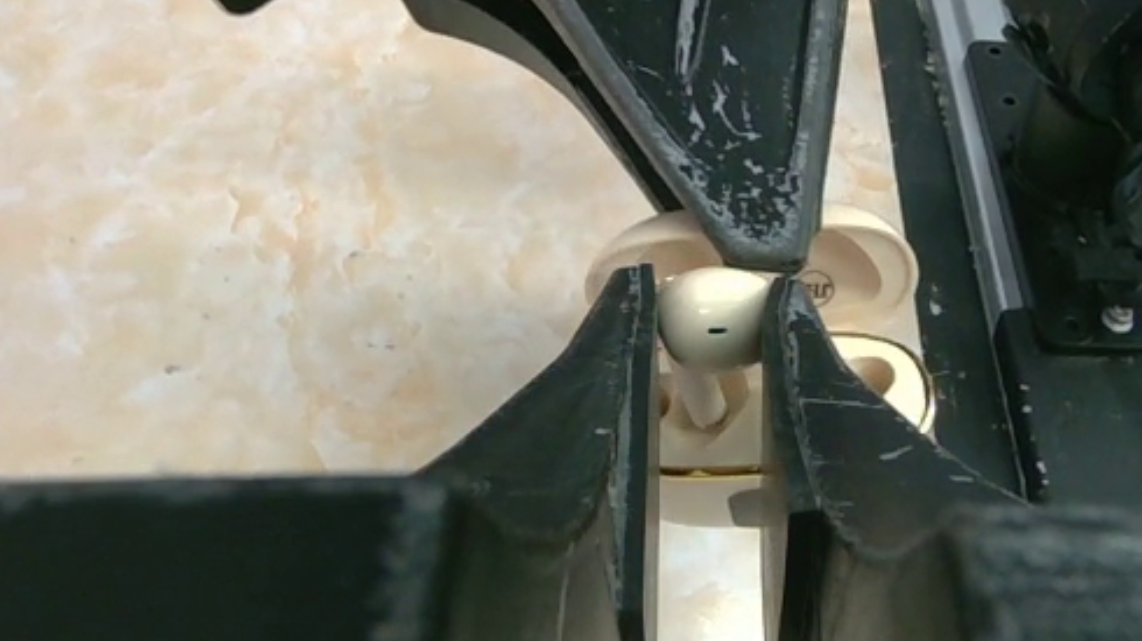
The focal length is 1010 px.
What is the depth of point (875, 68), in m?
0.555
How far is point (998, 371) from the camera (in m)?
0.435
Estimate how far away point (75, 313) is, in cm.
40.9
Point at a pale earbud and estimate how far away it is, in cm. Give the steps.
Location: (709, 297)
Edges: (715, 269), (715, 371)
Apparent size = 371 - 269 = 102 px
Actual size ≈ 1.4 cm
Distance from the camera = focal length · actual size / apparent size = 1010 · 1.4 / 102 = 13.9 cm
